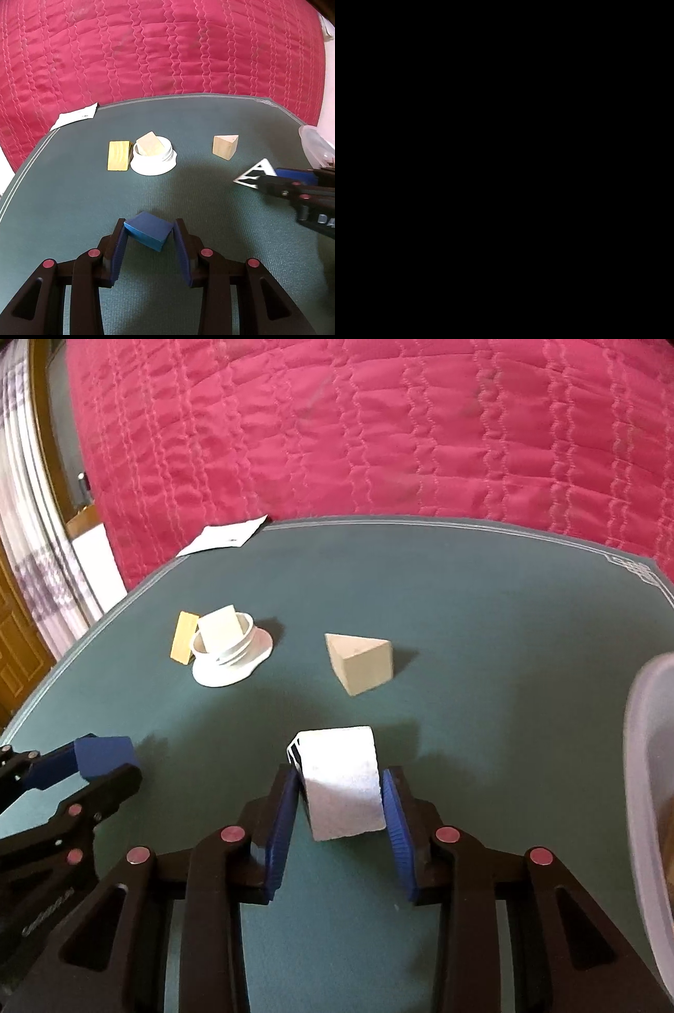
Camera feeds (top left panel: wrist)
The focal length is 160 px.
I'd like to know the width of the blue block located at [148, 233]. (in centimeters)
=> 3.0
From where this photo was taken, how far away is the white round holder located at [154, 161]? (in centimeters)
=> 19.3
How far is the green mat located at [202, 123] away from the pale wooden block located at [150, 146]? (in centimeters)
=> 14.8
